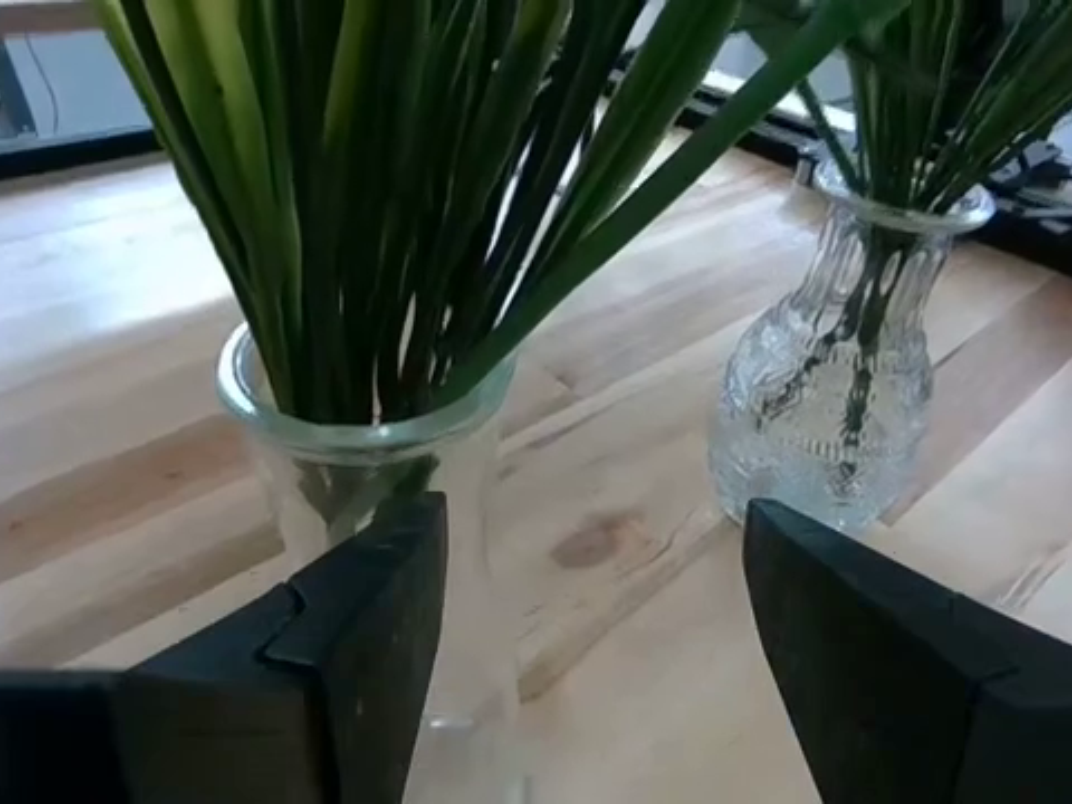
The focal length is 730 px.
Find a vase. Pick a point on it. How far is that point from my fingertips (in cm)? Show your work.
Where the fingertips would meet: pixel (607, 534), depth ≈ 11.0 cm
Vase: pixel (827, 391), depth ≈ 24.3 cm
Ahead = object depth − fingertip depth = 24.3 − 11.0 = 13.3 cm
Right of the fingertips ≈ 8.6 cm
Down from the fingertips ≈ -2.4 cm
Straight-line distance = √(ahead² + right² + down²) = √(13.3² + 8.6² + (-2.4)²) = 16.0 cm
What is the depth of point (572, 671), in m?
0.23
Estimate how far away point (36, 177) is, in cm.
49.1
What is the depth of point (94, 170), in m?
0.51
